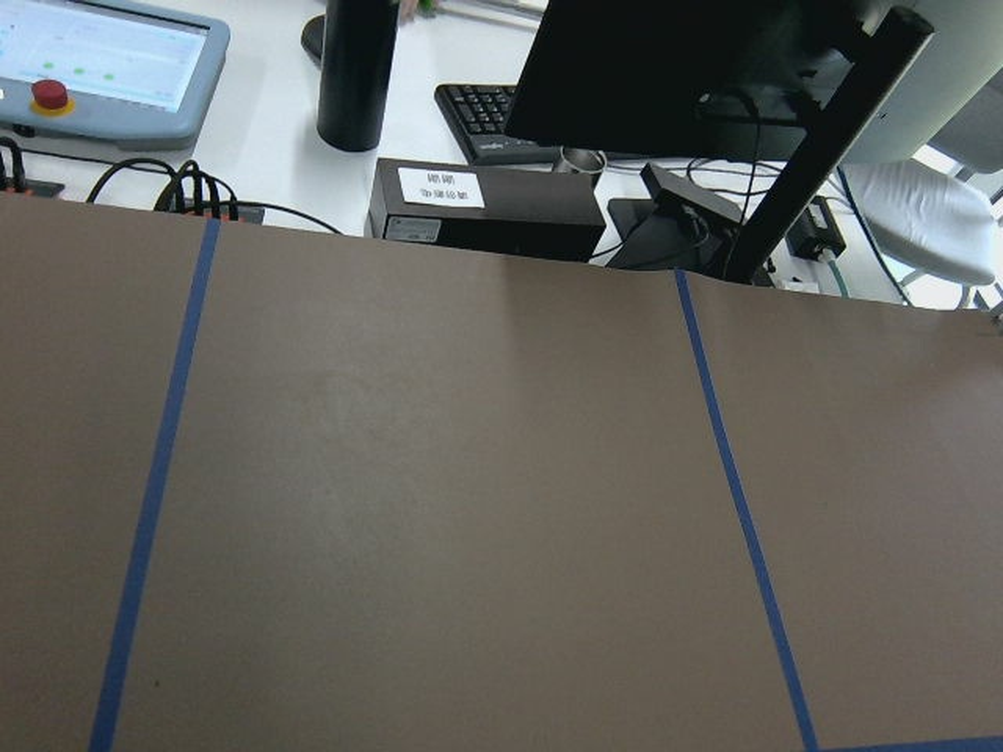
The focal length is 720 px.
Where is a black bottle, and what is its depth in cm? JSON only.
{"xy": [361, 27], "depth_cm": 68.8}
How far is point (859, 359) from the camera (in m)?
0.664
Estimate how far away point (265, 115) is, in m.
0.796
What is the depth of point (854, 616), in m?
0.508
